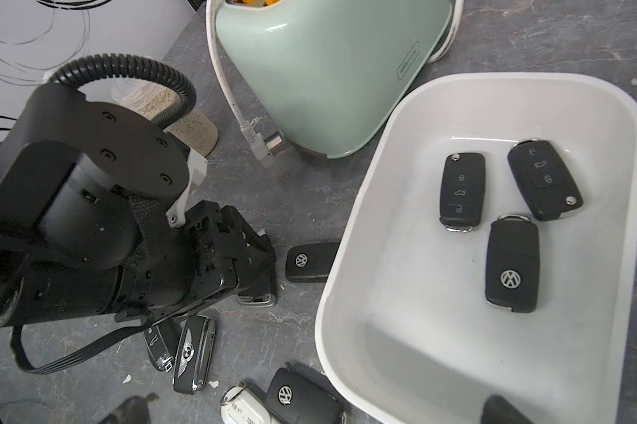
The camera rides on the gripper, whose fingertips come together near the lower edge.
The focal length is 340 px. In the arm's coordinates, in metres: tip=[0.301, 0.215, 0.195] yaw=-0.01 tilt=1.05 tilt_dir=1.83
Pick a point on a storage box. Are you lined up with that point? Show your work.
Storage box: pixel (396, 355)
Going straight down, the gripper lands at: (413, 413)
Offset right in the image ≈ -0.016 m
Offset up in the image ≈ 0.038 m
Image right, in the arm's axes = (cos(yaw), sin(yaw)) = (cos(-0.01), sin(-0.01)) = (1.000, -0.010)
Image up, in the arm's axes = (-sin(yaw), cos(yaw)) = (0.010, 1.000)
Move = offset right × image right + offset up × image up = -0.016 × (1.000, -0.010) + 0.038 × (0.010, 1.000) = (-0.016, 0.038) m
Target = tip + move = (0.301, 0.215) + (-0.016, 0.038) = (0.285, 0.253) m
Length of the move = √((-0.016)² + 0.038²) = 0.041 m
Lined up (within 0.02 m)? 0.041 ≥ 0.02, so no
